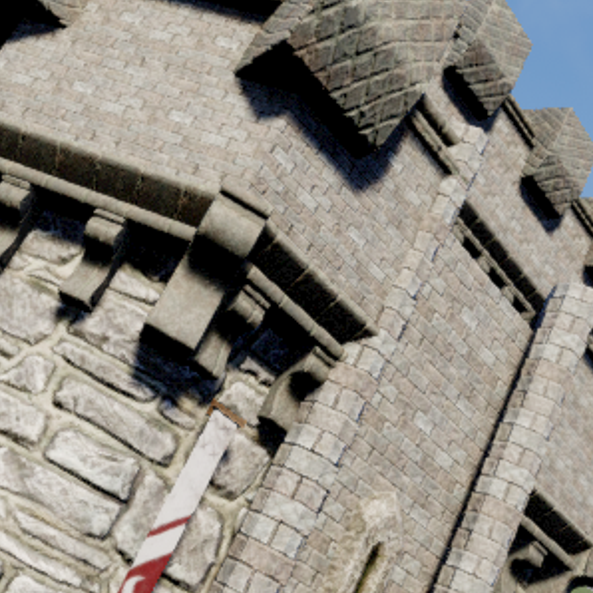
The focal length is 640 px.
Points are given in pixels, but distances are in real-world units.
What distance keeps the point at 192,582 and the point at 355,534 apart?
201cm

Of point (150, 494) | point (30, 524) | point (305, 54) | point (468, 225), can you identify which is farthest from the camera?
point (468, 225)

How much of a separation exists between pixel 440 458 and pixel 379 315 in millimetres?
2313

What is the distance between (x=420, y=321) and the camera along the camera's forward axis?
7852 millimetres

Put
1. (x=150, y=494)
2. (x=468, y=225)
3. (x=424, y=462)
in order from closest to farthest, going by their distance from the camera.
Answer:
(x=150, y=494)
(x=424, y=462)
(x=468, y=225)

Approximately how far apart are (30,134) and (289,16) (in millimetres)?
2584

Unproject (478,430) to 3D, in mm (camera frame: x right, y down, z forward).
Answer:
(2233, 1757, 8416)

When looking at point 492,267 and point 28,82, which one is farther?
point 492,267

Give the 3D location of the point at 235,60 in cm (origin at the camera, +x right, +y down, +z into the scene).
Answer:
(-64, -219, 650)

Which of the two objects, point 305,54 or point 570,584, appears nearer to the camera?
point 305,54

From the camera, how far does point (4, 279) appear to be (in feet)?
19.3

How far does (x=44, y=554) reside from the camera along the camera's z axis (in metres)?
4.75

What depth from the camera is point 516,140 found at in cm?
1500

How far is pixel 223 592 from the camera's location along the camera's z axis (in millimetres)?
5348

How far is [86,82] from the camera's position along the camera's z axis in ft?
21.0

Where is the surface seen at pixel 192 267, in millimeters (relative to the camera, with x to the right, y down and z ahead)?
(-944, -230, 5639)

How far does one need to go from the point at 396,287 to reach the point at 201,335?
2.36 meters

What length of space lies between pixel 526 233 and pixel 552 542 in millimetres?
7919

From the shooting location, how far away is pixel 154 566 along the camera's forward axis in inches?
198

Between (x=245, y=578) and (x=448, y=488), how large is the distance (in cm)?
342

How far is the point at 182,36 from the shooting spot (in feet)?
21.9

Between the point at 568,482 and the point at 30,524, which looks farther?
the point at 568,482

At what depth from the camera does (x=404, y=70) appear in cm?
645
